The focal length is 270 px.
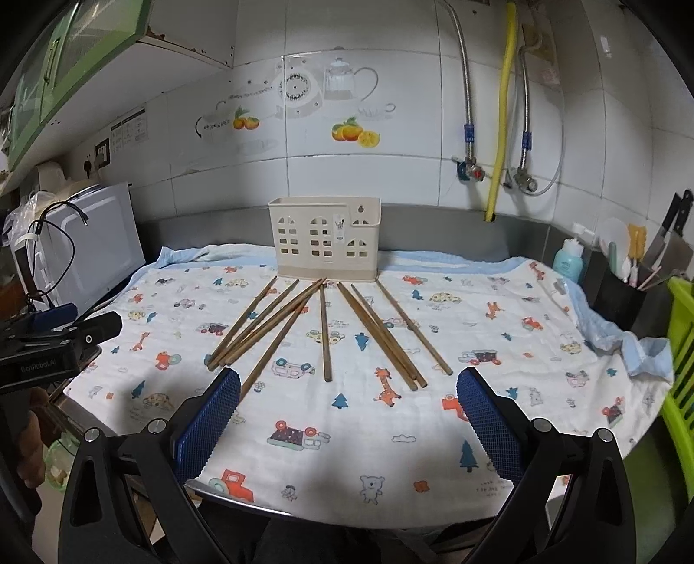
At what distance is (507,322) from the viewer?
1.195 feet

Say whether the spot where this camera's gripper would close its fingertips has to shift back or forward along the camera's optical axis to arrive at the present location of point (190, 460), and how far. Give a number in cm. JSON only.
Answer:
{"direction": "back", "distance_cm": 7.0}

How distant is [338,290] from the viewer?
0.461m

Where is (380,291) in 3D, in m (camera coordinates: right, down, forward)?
(0.058, -0.007, 0.458)

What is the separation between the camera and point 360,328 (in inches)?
14.48

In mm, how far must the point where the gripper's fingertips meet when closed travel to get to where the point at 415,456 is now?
145

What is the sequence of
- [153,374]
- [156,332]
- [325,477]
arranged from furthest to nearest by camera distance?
[156,332]
[153,374]
[325,477]

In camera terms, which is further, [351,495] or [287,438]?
[287,438]

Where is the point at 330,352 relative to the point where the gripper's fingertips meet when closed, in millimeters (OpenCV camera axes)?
(-21, 36, 199)

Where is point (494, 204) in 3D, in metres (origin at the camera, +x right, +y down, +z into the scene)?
(0.336, -0.206, 0.514)

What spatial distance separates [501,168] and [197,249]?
75.0 centimetres

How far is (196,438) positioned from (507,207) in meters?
0.680

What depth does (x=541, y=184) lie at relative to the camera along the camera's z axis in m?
0.477

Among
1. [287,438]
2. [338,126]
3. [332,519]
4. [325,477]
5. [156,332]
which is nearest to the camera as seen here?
[332,519]

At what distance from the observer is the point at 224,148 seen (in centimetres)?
51.0

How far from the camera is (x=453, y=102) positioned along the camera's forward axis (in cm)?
42.5

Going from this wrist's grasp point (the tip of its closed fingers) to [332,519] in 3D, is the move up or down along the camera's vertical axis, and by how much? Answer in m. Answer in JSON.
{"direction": "down", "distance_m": 0.139}

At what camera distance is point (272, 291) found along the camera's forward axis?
0.465m

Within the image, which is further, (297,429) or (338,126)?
(338,126)

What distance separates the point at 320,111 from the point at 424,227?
34.0 cm

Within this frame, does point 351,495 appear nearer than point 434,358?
Yes

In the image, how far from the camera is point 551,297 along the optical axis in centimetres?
41.2

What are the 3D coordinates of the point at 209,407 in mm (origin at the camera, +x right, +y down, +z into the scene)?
(-47, 38, 77)

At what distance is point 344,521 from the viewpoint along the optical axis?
154 millimetres

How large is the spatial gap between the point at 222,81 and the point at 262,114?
0.151 meters

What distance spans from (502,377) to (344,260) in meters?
0.319

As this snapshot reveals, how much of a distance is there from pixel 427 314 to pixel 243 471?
324mm
